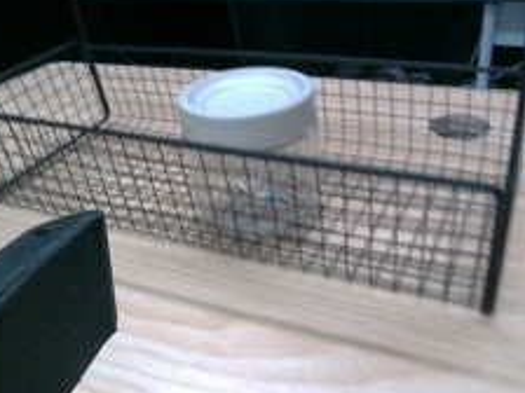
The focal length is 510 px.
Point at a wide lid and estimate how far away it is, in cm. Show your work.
Location: (247, 106)
Edges: (179, 109), (315, 109)
Span in pixels = 315 - 179 = 136 px
True span ~ 7.4 cm
Distance = focal length * true span / span in pixels = 510 * 7.4 / 136 = 27.8 cm
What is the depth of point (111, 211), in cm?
36.1
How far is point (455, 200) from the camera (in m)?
0.334
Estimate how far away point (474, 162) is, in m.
0.375
